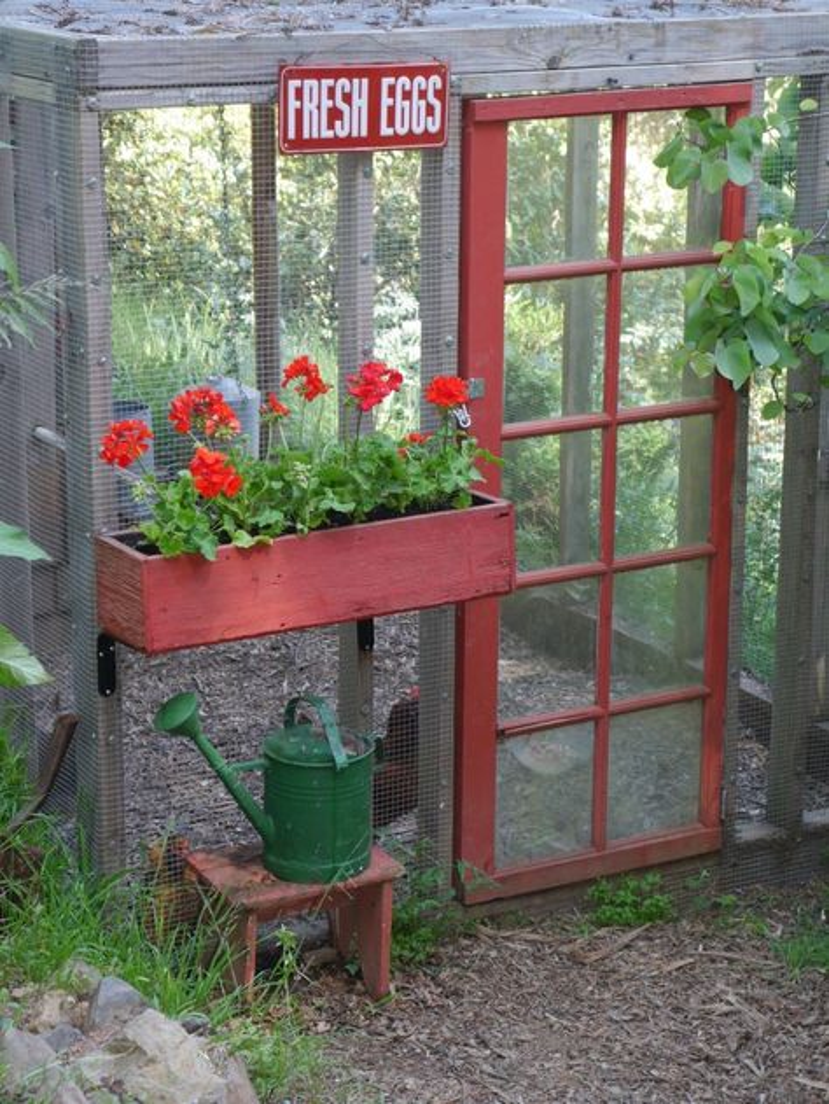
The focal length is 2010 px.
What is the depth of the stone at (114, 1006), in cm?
412.5
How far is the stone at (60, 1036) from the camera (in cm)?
400.8
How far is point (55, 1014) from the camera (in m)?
4.152
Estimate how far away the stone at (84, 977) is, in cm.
423.8
